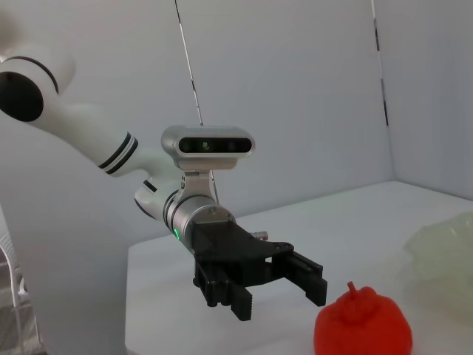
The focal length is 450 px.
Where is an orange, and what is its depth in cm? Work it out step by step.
Position in the image: (361, 330)
Endpoints: (316, 318), (405, 318)
Size in the image = 405 - 316 = 89 px
Actual size ≈ 7.9 cm
Distance from the camera = focal length × actual size / size in the image = 450 × 7.9 / 89 = 39.9 cm
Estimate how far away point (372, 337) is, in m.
0.38
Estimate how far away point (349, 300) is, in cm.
40.1
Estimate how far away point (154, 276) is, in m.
0.70
